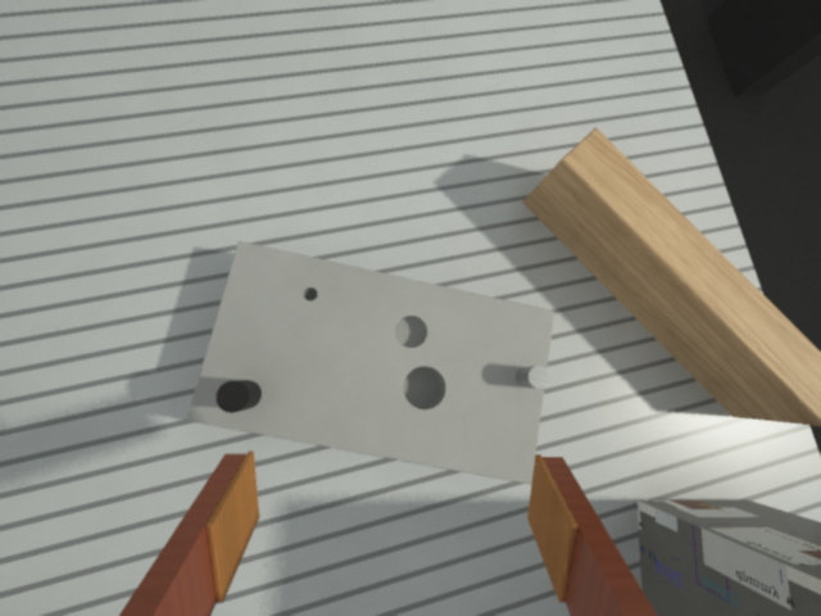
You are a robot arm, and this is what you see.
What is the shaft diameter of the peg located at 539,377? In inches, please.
0.4
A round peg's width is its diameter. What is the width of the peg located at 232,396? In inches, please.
0.5
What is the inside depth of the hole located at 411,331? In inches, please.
0.3
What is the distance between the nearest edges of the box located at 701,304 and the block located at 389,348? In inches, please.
1.8
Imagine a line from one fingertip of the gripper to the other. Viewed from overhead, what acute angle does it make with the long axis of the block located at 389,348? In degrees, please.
10
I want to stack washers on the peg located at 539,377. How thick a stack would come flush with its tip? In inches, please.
0.7
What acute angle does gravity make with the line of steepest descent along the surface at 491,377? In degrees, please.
90
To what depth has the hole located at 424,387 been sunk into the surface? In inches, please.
0.6
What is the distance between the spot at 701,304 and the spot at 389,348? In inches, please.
6.1
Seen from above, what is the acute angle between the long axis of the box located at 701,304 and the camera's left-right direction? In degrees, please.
46
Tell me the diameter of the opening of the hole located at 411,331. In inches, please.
0.7
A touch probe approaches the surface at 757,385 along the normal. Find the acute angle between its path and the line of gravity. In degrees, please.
90
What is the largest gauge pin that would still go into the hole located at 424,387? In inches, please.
0.8
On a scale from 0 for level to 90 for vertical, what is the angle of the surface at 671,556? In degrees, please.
90
